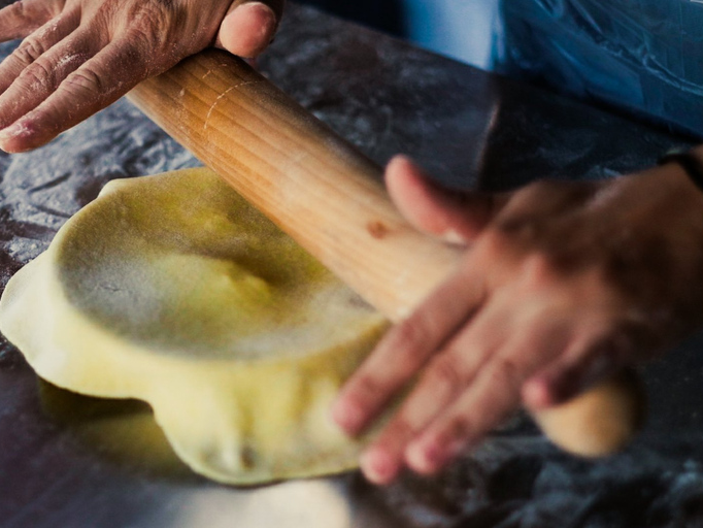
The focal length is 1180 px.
How far is the wooden rolling pin at (339, 210) from where the picture was taken?
a) 58.0 centimetres
b) 27.3 centimetres
-> a) 58.0 centimetres
The wooden rolling pin at (339, 210): how wide?
a) 5.5 centimetres
b) 3.3 centimetres
-> a) 5.5 centimetres
